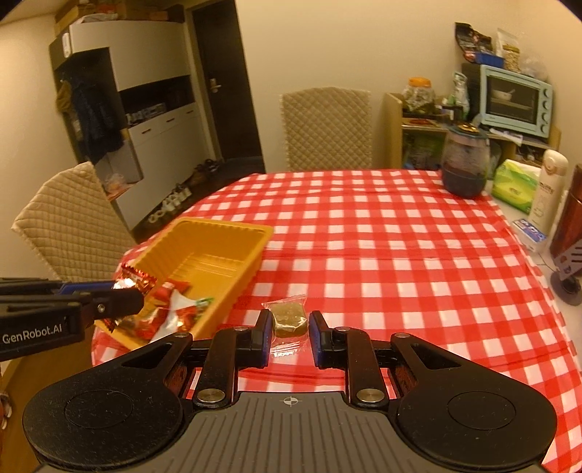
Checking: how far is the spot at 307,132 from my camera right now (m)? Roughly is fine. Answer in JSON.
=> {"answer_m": 1.2}
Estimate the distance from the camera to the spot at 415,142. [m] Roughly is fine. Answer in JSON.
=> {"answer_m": 1.3}
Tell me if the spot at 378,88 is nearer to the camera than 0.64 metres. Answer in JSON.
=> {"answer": false}
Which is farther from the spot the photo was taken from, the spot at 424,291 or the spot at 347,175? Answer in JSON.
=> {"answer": "spot at 347,175"}
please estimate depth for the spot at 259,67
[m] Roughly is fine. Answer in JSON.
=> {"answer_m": 1.3}
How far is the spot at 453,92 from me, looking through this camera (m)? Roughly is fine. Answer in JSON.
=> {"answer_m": 1.1}
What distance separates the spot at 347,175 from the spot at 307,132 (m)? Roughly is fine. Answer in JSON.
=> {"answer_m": 0.6}
